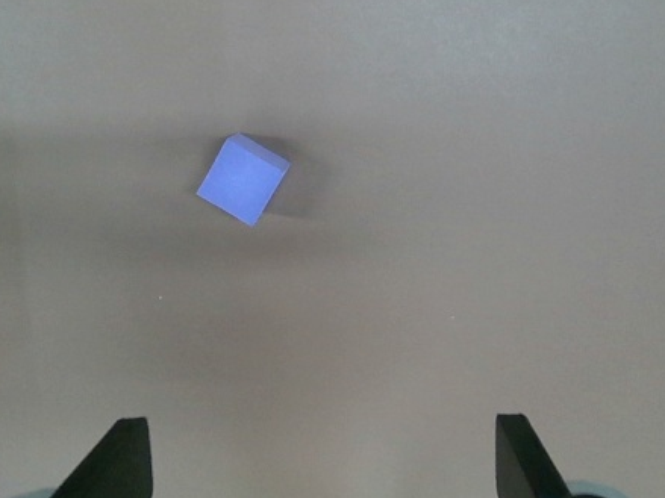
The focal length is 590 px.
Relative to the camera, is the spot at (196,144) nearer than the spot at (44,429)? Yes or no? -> Yes
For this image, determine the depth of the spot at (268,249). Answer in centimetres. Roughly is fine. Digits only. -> 61
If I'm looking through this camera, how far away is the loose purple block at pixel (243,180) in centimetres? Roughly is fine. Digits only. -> 54
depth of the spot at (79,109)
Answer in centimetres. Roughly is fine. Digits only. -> 58
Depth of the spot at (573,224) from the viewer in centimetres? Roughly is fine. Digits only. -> 59
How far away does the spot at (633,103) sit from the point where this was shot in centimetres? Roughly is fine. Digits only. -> 55
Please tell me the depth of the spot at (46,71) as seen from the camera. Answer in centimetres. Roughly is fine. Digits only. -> 57
